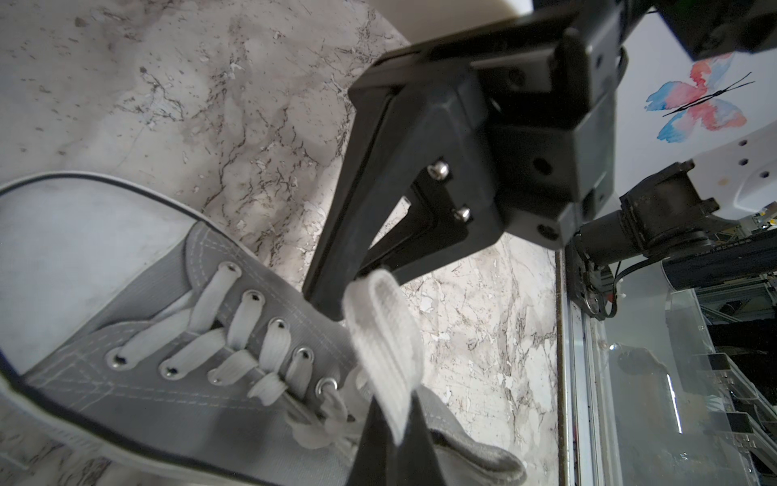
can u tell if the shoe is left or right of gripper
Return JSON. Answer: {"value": "left"}
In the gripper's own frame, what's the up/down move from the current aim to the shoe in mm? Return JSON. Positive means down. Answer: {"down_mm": -4}
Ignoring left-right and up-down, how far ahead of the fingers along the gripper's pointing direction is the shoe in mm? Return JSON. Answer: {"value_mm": 12}
